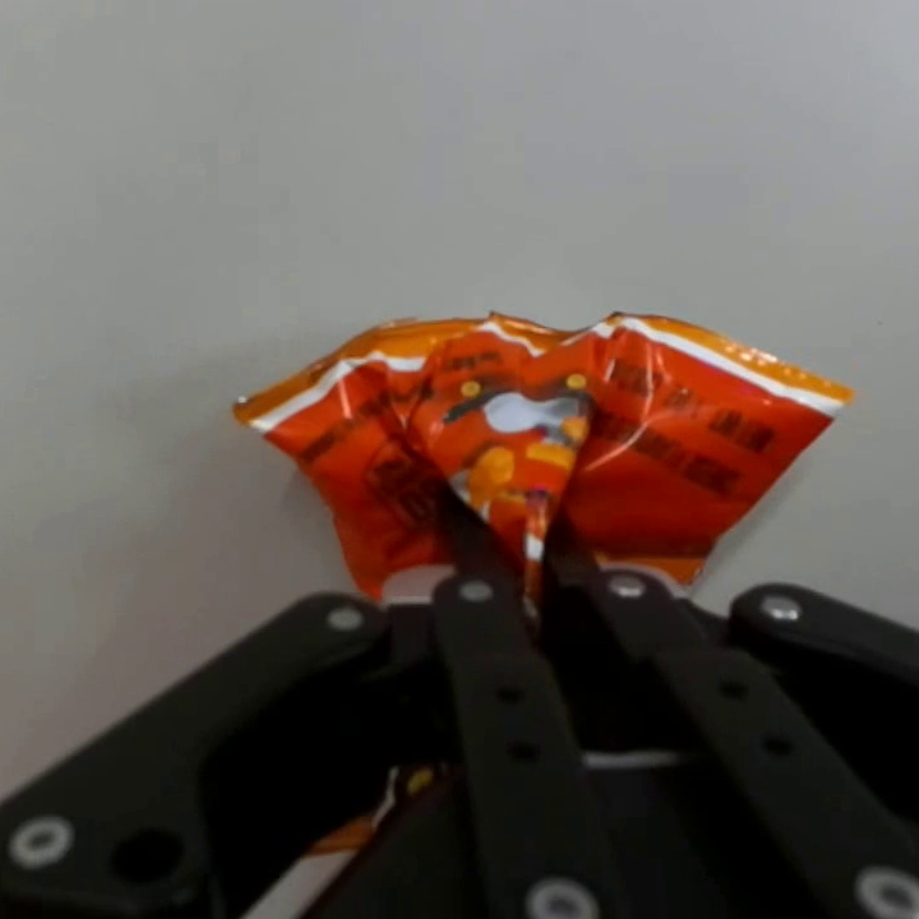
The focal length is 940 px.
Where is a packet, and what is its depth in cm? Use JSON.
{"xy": [692, 447], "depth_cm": 15.3}
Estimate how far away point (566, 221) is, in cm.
19.1
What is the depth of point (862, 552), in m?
0.218
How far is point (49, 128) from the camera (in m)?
0.181
